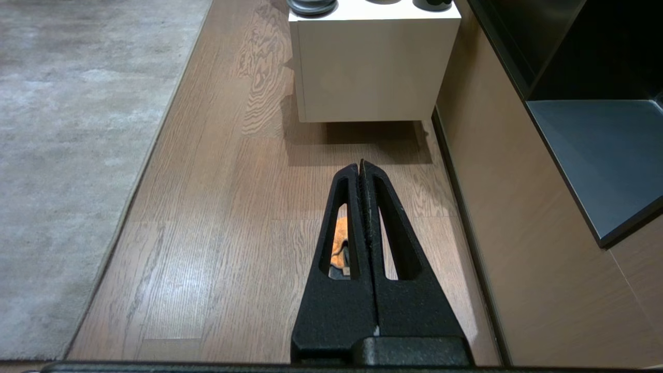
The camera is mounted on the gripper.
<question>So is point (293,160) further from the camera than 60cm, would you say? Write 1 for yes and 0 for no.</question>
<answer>1</answer>
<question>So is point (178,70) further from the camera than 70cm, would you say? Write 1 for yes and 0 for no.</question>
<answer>1</answer>
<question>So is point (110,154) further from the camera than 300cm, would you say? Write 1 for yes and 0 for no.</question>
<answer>0</answer>
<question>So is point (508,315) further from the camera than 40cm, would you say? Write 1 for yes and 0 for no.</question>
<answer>1</answer>
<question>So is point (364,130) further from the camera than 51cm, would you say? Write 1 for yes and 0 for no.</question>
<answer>1</answer>
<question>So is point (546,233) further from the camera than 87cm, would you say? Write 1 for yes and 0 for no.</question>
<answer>0</answer>
